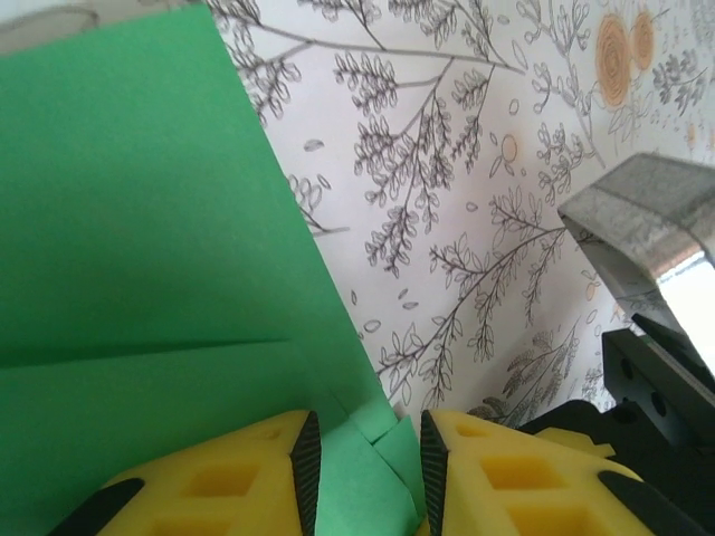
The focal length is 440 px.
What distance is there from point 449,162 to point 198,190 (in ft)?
0.242

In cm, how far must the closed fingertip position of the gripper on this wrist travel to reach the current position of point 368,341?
2.1

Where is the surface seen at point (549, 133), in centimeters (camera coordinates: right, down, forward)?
(6.9, -5.0, 15.8)

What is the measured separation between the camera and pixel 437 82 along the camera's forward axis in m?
0.117

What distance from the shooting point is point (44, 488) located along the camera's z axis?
0.205 ft

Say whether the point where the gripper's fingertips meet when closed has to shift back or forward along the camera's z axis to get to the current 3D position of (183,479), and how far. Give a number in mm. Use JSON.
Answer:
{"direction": "back", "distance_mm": 30}

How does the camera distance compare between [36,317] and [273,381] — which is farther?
[273,381]

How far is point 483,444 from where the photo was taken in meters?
0.072

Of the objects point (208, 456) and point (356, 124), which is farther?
point (356, 124)

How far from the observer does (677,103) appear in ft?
0.849

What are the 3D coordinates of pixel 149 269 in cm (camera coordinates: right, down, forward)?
(-3.4, 0.0, 7.0)

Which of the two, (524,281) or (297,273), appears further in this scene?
(524,281)

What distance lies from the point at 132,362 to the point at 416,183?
78 mm

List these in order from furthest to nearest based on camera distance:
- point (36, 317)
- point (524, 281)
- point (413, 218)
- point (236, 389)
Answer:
point (524, 281) > point (413, 218) > point (236, 389) > point (36, 317)

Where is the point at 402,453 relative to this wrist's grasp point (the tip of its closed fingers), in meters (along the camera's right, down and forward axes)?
(0.009, 0.015, 0.023)

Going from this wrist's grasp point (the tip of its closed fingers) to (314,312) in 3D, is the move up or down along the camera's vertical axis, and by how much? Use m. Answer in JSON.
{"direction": "up", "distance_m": 0.025}

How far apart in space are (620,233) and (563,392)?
12.6 cm

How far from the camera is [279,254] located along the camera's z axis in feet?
0.280

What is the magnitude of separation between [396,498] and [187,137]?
0.331 feet

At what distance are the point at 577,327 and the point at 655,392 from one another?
0.233 ft

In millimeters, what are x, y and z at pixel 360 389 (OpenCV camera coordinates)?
(0, 29, 105)

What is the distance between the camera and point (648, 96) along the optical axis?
0.225 meters

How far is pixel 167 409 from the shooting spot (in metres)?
0.073

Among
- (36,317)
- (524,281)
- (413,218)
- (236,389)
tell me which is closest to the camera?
(36,317)

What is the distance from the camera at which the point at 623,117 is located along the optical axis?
0.673ft

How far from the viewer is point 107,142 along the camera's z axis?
0.064 m

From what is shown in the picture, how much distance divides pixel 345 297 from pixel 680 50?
281 millimetres
